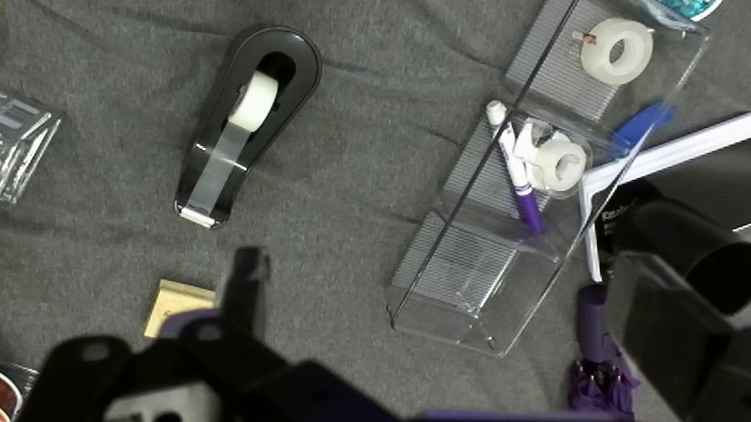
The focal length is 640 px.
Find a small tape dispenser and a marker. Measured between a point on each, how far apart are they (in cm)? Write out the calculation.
Small tape dispenser: at (269, 76), depth ≈ 46.8 cm
Marker: at (497, 110), depth ≈ 56.9 cm
Difference in the image plane ≈ 19.4 cm
Depth difference = 56.9 - 46.8 = 10.1 cm
Straight-line distance = √(difference in the image plane² + depth difference²) = √(19.4² + 10.1²) = 21.9 cm
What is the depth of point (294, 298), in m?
0.62
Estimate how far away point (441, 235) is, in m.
0.61
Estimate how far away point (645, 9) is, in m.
0.51
